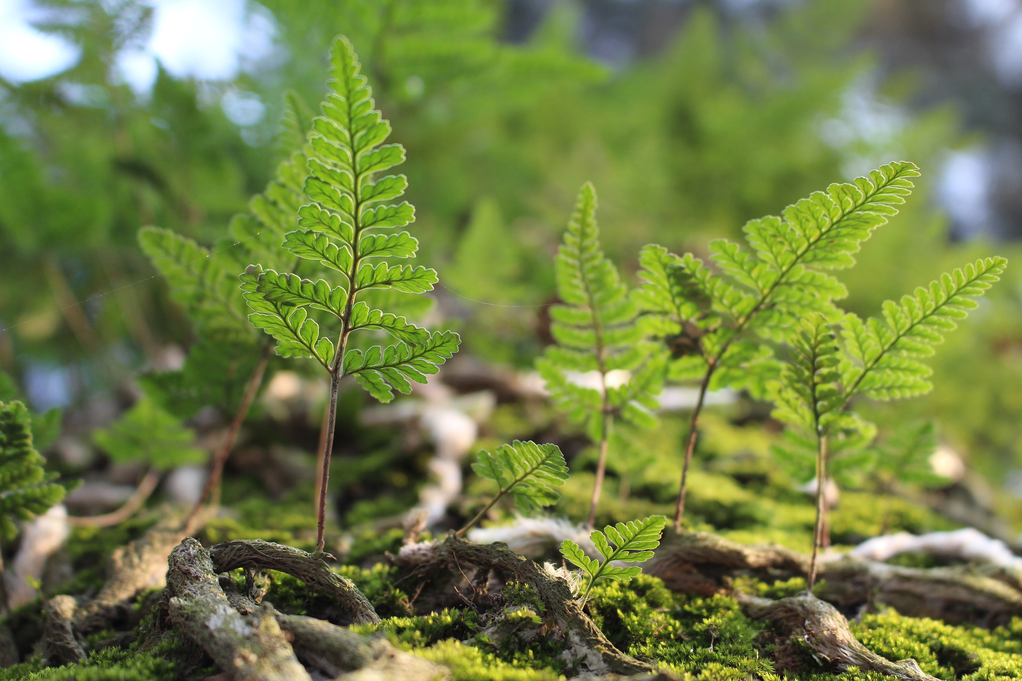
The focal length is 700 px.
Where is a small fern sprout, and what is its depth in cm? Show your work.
Position in the image: (352, 257)
Edge pixels: (323, 543), (344, 41)
Span in pixels = √((344 − 323)² + (543 − 41)²) = 502 px
True span ≈ 10.7 cm
Distance from the camera = focal length × true span ÷ span in pixels = 700 × 10.7 ÷ 502 = 14.9 cm
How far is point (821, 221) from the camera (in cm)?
16.2
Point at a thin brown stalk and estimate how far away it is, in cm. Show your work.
Position in the image: (227, 443)
Edge pixels: (188, 533), (270, 347)
Span in pixels = √((270 − 188)² + (533 − 347)²) = 203 px
True span ≈ 6.0 cm
Distance from the camera = focal length × true span ÷ span in pixels = 700 × 6.0 ÷ 203 = 20.7 cm
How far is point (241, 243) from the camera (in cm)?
19.0
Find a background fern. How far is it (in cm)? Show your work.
Position in the image: (761, 287)
Edge pixels: (669, 369), (902, 161)
Span in pixels = √((902 − 669)² + (369 − 161)²) = 312 px
True span ≈ 7.9 cm
Distance from the camera = focal length × true span ÷ span in pixels = 700 × 7.9 ÷ 312 = 17.7 cm
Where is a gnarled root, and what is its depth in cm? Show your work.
Position in the image: (297, 569)
Edge pixels: (216, 545), (379, 619)
Span in pixels = √((379 − 216)² + (619 − 545)²) = 179 px
True span ≈ 4.1 cm
Distance from the camera = focal length × true span ÷ span in pixels = 700 × 4.1 ÷ 179 = 16.0 cm
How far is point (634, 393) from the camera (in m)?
0.204
